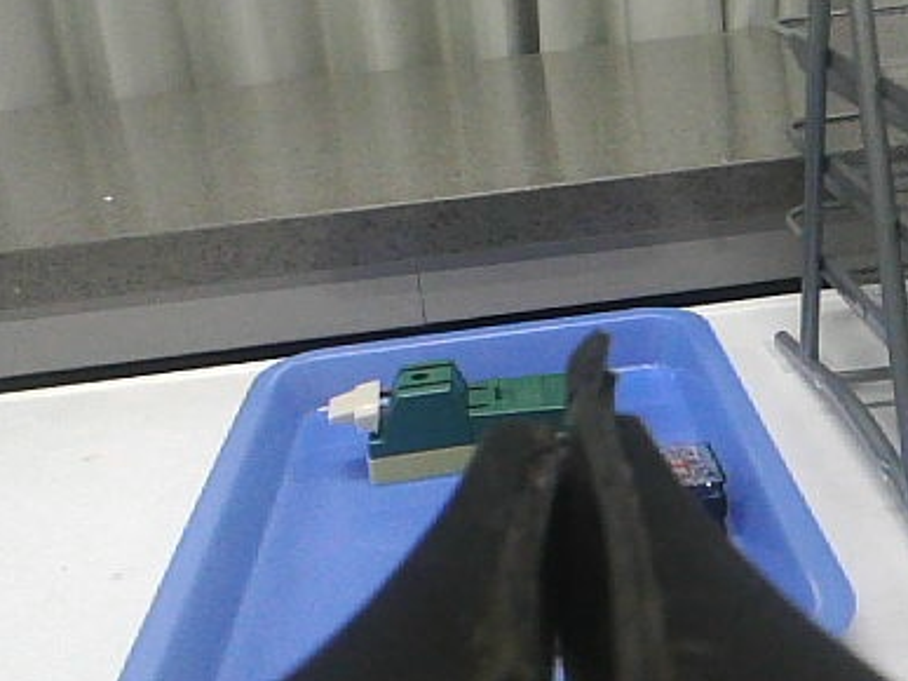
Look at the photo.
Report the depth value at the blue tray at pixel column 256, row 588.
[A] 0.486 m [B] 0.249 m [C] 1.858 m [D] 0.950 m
A

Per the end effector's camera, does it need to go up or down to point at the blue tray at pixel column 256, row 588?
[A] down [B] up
A

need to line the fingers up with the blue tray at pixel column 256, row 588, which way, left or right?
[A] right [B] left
B

